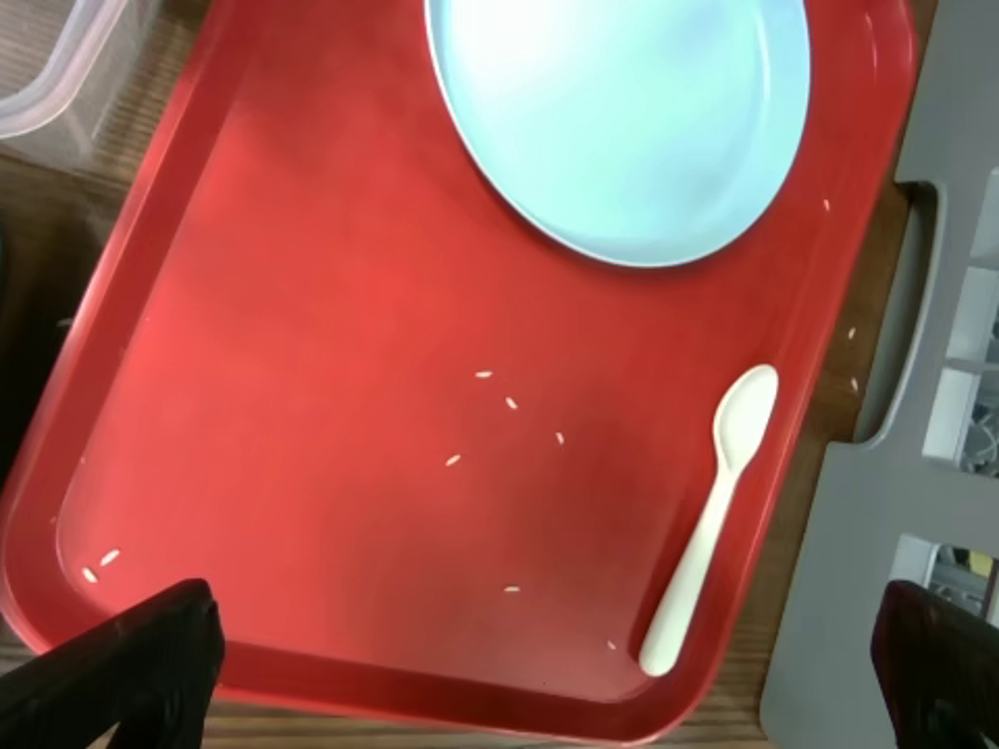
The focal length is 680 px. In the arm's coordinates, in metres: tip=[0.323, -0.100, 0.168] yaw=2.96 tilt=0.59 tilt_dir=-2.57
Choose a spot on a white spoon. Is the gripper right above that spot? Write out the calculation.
White spoon: pixel (748, 402)
Going straight down, the gripper lands at: (342, 437)
Gap right in the image ≈ 0.192 m
Gap up in the image ≈ 0.007 m
Image right, in the arm's axes = (cos(yaw), sin(yaw)) = (cos(2.96), sin(2.96)) = (-0.984, 0.181)
Image up, in the arm's axes = (-sin(yaw), cos(yaw)) = (-0.181, -0.984)
Move = gap right × image right + gap up × image up = 0.192 × (-0.984, 0.181) + 0.007 × (-0.181, -0.984) = (-0.190, 0.028) m
Target = tip + move = (0.323, -0.100) + (-0.190, 0.028) = (0.133, -0.072) m
Distance to move = √((-0.190)² + 0.028²) = 0.192 m
Lined up (within 0.02 m)? 0.192 ≥ 0.02, so no
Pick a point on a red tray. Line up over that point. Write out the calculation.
Red tray: pixel (327, 279)
Going straight down, the gripper lands at: (342, 437)
Gap right in the image ≈ -0.005 m
Gap up in the image ≈ 0.058 m
Image right, in the arm's axes = (cos(yaw), sin(yaw)) = (cos(2.96), sin(2.96)) = (-0.984, 0.181)
Image up, in the arm's axes = (-sin(yaw), cos(yaw)) = (-0.181, -0.984)
Move = gap right × image right + gap up × image up = -0.005 × (-0.984, 0.181) + 0.058 × (-0.181, -0.984) = (-0.006, -0.058) m
Target = tip + move = (0.323, -0.100) + (-0.006, -0.058) = (0.317, -0.158) m
Distance to move = √((-0.006)² + (-0.058)²) = 0.058 m
Already lined up (within 0.02 m)? 0.058 ≥ 0.02, so no
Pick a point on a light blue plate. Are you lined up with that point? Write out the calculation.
Light blue plate: pixel (627, 100)
Going straight down, the gripper lands at: (342, 437)
Gap right in the image ≈ 0.122 m
Gap up in the image ≈ 0.142 m
Image right, in the arm's axes = (cos(yaw), sin(yaw)) = (cos(2.96), sin(2.96)) = (-0.984, 0.181)
Image up, in the arm's axes = (-sin(yaw), cos(yaw)) = (-0.181, -0.984)
Move = gap right × image right + gap up × image up = 0.122 × (-0.984, 0.181) + 0.142 × (-0.181, -0.984) = (-0.146, -0.118) m
Target = tip + move = (0.323, -0.100) + (-0.146, -0.118) = (0.177, -0.218) m
Distance to move = √((-0.146)² + (-0.118)²) = 0.188 m
Lined up (within 0.02 m)? 0.188 ≥ 0.02, so no
